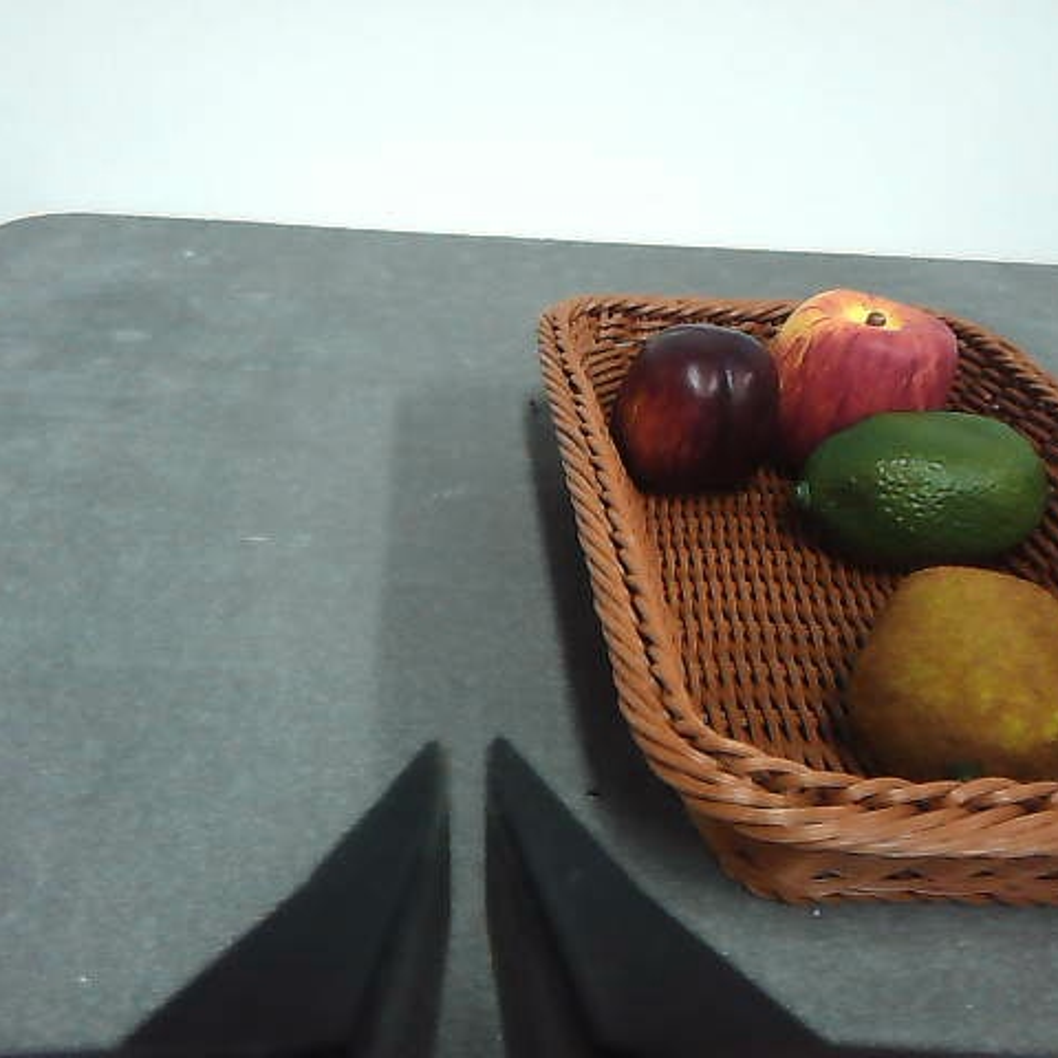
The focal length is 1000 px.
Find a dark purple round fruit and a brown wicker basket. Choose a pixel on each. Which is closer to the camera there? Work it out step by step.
Dark purple round fruit: pixel (699, 395), depth ≈ 36.6 cm
Brown wicker basket: pixel (732, 622), depth ≈ 32.8 cm
Compare the depths: 32.8 < 36.6
Closer to the camera: brown wicker basket
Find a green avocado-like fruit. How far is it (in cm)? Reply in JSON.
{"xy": [904, 486], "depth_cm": 33.3}
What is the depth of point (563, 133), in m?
0.679
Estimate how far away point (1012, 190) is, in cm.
71.6
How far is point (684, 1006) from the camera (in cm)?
7.0
